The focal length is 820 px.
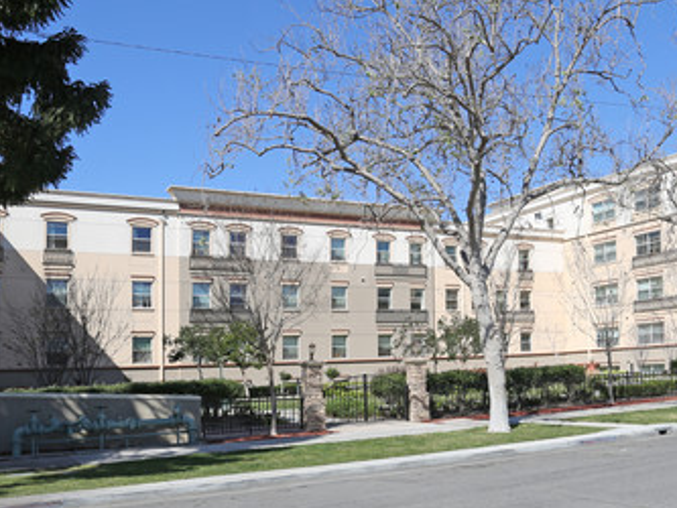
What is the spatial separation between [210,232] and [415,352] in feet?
43.6

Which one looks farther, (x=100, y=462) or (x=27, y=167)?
(x=100, y=462)

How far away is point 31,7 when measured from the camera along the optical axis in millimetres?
11401

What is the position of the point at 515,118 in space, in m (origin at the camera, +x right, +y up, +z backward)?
(4.10, 3.13, -18.73)

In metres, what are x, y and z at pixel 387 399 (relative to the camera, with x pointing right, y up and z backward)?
(1.41, -4.15, -23.43)

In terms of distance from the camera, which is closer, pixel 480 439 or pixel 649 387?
pixel 480 439

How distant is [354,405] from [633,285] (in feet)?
116

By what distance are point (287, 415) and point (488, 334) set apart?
920 cm

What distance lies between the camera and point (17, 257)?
41169mm

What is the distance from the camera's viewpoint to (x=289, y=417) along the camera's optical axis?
83.2ft

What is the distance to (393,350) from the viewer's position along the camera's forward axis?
49.5 m

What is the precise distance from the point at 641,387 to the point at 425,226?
44.2 ft

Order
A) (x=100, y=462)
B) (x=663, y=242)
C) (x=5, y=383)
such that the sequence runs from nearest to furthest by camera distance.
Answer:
(x=100, y=462)
(x=5, y=383)
(x=663, y=242)

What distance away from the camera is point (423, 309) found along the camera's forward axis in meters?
51.0

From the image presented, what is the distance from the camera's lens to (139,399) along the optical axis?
1938 cm

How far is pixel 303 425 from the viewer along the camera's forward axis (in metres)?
20.8

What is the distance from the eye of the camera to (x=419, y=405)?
72.4ft

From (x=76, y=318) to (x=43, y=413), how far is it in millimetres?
23079

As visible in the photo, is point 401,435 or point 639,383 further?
point 639,383

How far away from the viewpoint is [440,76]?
60.0ft

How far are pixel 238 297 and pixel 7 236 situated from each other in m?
11.7

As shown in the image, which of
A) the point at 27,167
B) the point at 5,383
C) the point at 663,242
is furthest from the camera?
the point at 663,242

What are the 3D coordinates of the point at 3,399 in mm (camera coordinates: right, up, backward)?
(-7088, -3078, -17837)
